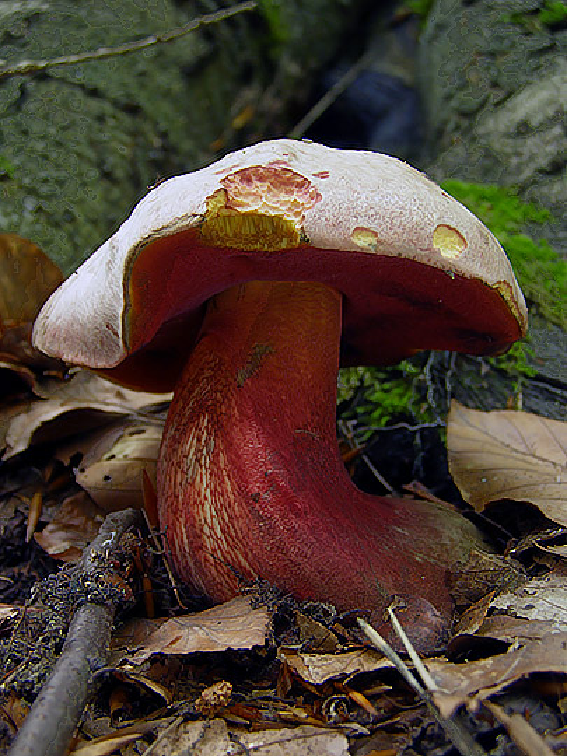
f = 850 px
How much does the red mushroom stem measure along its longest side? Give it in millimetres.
About 102 millimeters.
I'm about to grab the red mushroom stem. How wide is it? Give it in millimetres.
About 53 millimeters.
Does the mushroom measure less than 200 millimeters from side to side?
Yep.
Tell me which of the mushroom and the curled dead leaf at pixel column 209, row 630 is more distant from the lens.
The mushroom.
